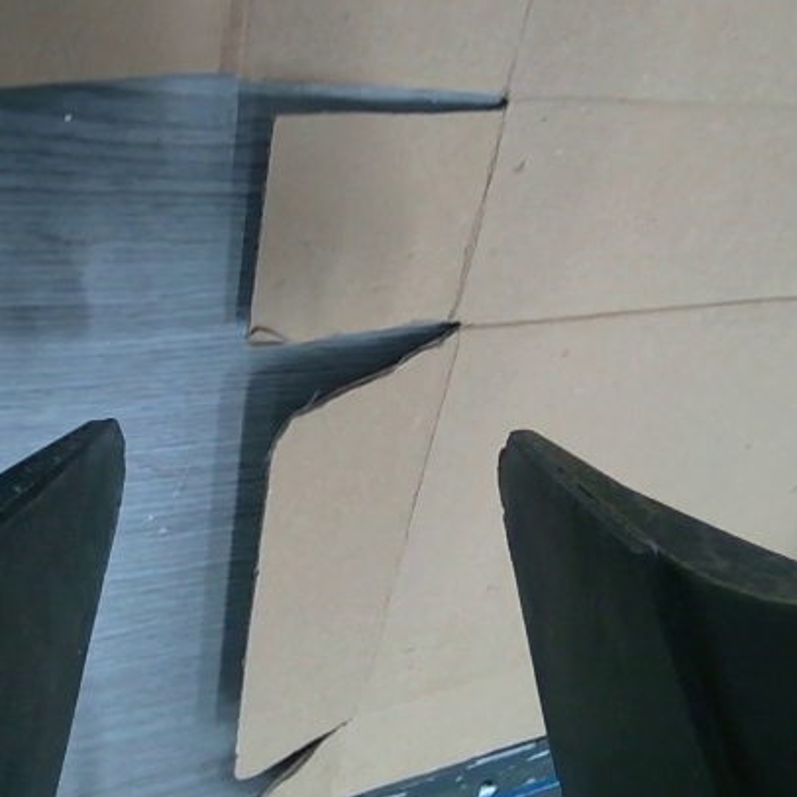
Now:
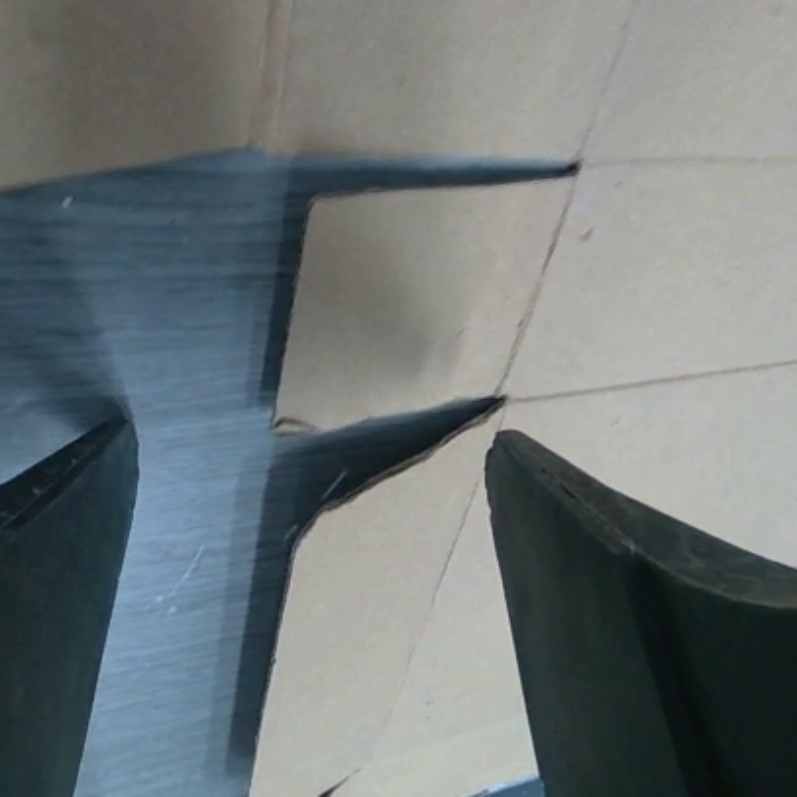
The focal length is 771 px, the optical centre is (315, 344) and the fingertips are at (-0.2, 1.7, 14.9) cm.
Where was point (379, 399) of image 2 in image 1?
[344, 316]
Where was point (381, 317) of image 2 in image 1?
[340, 236]
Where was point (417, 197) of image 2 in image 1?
[366, 123]
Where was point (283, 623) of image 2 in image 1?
[265, 543]
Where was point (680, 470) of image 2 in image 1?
[630, 408]
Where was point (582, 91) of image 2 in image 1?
[502, 32]
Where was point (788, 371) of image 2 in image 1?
[721, 312]
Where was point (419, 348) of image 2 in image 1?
[376, 268]
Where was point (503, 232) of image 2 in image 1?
[444, 161]
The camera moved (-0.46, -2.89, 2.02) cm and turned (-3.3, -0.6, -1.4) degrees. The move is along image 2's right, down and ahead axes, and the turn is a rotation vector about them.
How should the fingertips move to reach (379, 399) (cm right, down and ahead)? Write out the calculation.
In image 1: (344, 316)
Lens distortion: small
With the camera's turn undone = (344, 316) rotated by (3.3, 0.6, 1.4) degrees = (353, 272)
Shift in y = 272 - 399 = -127 px
Pixels from centre = 272 - 344 = -72 px
Depth = (focal length * move down - pixels from centre * move ahead) / shift = (771 * (-2.89) - (-72) * 2.02) / (-127) = (-2228.19 - (-145.44)) / (-127) = -2082.75 / (-127) = 16.4 cm
Right of the camera = (x - centre x) * depth / focal length = (379 - 315) * 16.4 / 771 = 1.4 cm
Down from the camera = (y - centre y) * depth / focal length = (399 - 344) * 16.4 / 771 = 1.2 cm
Offset = (right, down, depth) - fingertips = (1.4, 1.2, 16.4) - (-0.2, 1.7, 14.9) = (1.6, -0.5, 1.5) cm
Would closing now pinch that exact spot? maybe
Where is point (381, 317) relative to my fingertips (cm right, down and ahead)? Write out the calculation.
In image 1: (340, 236)
Lens distortion: small
With the camera's turn undone = (340, 236) rotated by (3.3, 0.6, 1.4) degrees = (352, 191)
Shift in y = 191 - 317 = -126 px
Pixels from centre = 191 - 344 = -153 px
Depth = (focal length * move down - pixels from centre * move ahead) / shift = (771 * (-2.89) - (-153) * 2.02) / (-126) = (-2228.19 - (-309.06)) / (-126) = -1919.13 / (-126) = 15.2 cm
Right of the camera = (x - centre x) * depth / focal length = (381 - 315) * 15.2 / 771 = 1.3 cm
Down from the camera = (y - centre y) * depth / focal length = (317 - 344) * 15.2 / 771 = -0.5 cm
Offset = (right, down, depth) - fingertips = (1.3, -0.5, 15.2) - (-0.2, 1.7, 14.9) = (1.5, -2.2, 0.3) cm
Would closing now pinch that exact spot? no
